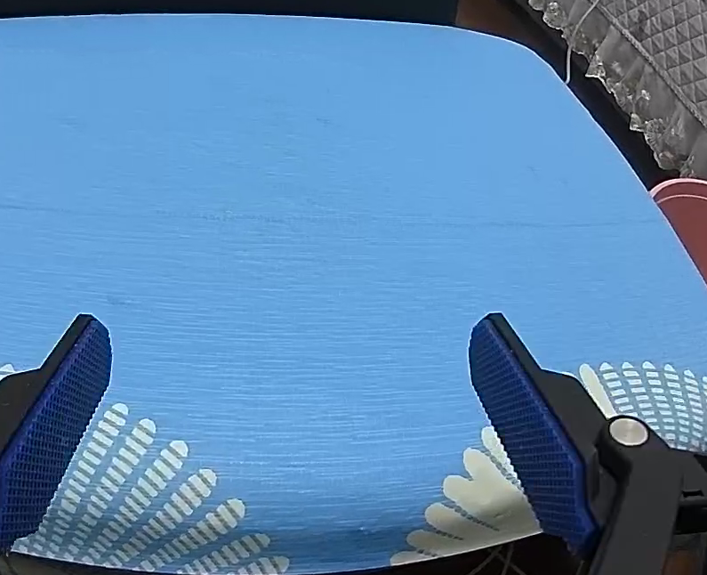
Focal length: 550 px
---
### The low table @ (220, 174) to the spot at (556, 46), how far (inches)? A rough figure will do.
50

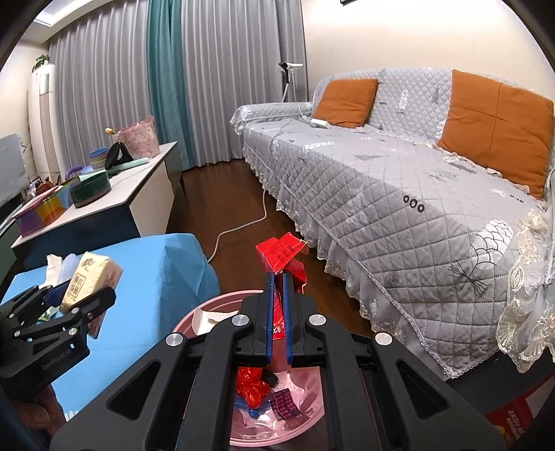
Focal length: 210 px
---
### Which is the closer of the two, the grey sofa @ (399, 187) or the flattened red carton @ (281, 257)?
flattened red carton

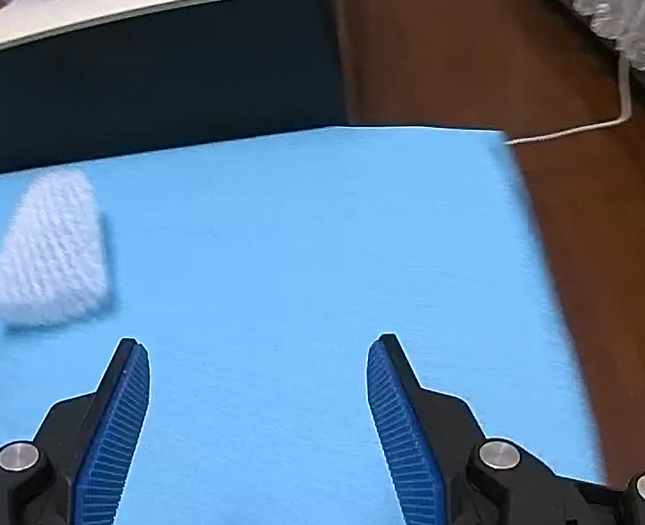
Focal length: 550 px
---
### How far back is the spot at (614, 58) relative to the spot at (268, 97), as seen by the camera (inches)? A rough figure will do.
27

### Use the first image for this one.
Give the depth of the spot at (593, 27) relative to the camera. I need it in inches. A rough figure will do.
40

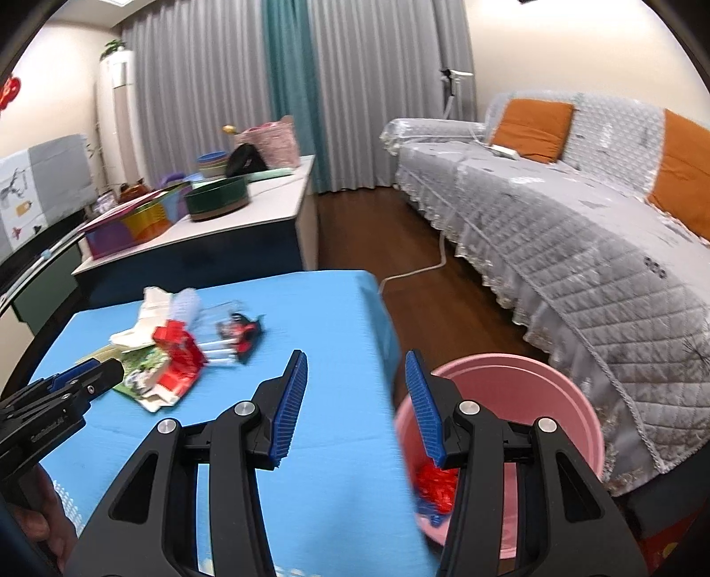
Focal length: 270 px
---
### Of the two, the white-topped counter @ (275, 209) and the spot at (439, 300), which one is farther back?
spot at (439, 300)

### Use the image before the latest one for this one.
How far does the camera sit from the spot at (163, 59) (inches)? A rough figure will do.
12

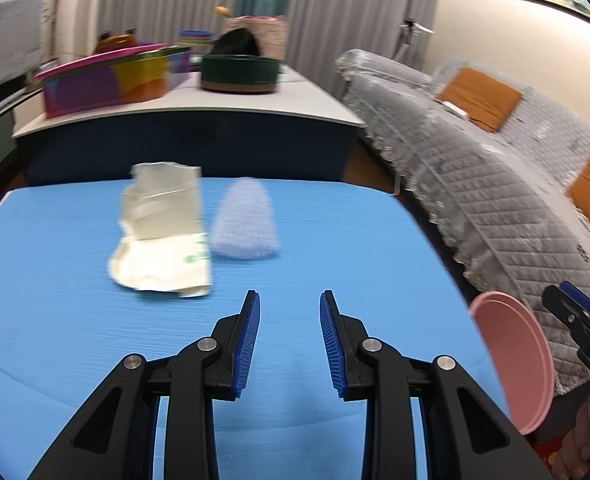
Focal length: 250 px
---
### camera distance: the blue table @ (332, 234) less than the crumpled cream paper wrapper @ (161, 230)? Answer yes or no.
No.

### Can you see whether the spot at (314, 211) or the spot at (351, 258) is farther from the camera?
spot at (314, 211)

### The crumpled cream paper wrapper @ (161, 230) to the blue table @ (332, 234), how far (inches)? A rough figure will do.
7

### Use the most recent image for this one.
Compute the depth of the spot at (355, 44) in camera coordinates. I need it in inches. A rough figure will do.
63

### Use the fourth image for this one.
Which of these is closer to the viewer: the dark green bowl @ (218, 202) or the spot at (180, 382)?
spot at (180, 382)

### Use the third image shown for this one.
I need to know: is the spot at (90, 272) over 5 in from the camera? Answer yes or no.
Yes.

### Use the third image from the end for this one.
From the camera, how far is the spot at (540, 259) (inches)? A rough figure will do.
10

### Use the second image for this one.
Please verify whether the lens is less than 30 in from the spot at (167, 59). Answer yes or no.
No.

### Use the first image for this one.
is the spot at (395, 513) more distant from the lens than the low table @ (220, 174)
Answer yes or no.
No.

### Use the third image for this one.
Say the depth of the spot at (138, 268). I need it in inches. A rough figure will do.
11

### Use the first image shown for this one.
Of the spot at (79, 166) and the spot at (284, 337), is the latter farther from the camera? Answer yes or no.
No.

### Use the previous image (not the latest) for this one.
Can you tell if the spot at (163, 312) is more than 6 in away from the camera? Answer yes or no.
Yes.

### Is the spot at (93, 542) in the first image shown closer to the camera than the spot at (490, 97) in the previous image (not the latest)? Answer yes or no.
Yes.

